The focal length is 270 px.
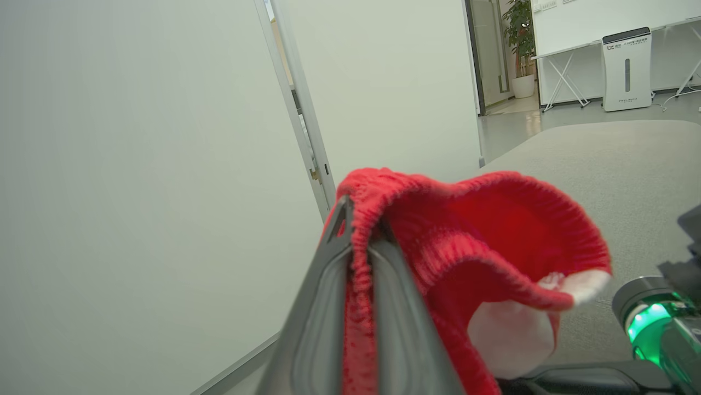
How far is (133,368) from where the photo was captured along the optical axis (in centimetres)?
57.0

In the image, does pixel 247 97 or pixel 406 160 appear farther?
pixel 406 160

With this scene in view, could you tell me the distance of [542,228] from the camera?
107 mm

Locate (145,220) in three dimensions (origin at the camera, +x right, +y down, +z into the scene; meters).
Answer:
(-0.446, 0.066, 0.574)

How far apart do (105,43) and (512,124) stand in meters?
3.65

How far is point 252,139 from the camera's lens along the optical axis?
2.309ft

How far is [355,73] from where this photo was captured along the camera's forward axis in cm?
88.4

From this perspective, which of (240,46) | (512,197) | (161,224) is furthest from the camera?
(240,46)

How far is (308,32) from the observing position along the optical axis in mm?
773

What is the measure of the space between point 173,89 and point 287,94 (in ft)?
0.91

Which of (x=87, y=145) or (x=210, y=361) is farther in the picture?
(x=210, y=361)

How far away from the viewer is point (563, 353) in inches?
14.04

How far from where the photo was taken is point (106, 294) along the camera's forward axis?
53.7 centimetres

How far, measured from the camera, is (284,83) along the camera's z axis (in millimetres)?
748

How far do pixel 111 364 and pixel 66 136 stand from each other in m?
0.48

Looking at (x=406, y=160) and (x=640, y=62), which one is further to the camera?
(x=640, y=62)

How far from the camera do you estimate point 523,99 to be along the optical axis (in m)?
4.54

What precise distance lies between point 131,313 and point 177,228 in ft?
0.66

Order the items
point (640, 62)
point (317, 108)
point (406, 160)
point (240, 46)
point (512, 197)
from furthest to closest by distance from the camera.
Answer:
point (640, 62)
point (406, 160)
point (317, 108)
point (240, 46)
point (512, 197)

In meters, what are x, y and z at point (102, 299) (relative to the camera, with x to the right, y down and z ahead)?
(-0.515, 0.226, 0.533)

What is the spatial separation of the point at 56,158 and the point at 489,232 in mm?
718

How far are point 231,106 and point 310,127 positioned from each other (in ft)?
0.74

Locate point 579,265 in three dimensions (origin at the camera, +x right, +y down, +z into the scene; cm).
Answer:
(8.5, 2.8, 9.7)
